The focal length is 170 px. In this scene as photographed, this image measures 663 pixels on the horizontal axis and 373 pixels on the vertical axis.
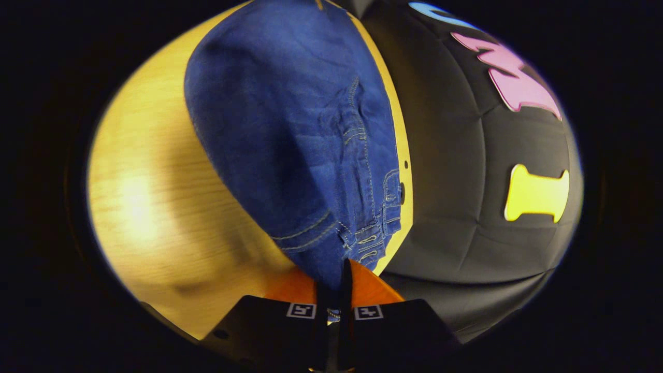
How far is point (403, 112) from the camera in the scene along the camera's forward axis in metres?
0.417

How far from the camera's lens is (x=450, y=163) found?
36.2cm

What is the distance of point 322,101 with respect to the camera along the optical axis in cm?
13.0

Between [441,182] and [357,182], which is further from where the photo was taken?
[441,182]

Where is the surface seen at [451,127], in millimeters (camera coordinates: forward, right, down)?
(333, 321, -193)

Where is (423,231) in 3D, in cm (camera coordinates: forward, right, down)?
(45.8, 29.2, 14.9)

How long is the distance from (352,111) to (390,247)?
289mm

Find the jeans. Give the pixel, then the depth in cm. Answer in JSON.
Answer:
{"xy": [290, 129], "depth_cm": 10.0}

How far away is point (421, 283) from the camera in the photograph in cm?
44.5

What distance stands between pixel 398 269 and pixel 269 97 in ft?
2.219

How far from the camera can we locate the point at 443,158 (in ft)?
1.222

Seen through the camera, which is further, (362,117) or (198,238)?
(362,117)

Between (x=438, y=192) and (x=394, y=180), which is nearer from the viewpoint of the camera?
(x=394, y=180)

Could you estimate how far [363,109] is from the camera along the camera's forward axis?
17.8cm

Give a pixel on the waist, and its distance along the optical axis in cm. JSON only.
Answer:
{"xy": [357, 243], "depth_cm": 15.8}

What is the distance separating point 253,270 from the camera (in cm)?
9.0

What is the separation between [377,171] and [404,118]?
13.62 inches

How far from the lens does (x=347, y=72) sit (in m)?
0.152

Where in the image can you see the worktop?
(150, 207)

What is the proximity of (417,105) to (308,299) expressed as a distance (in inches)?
20.79
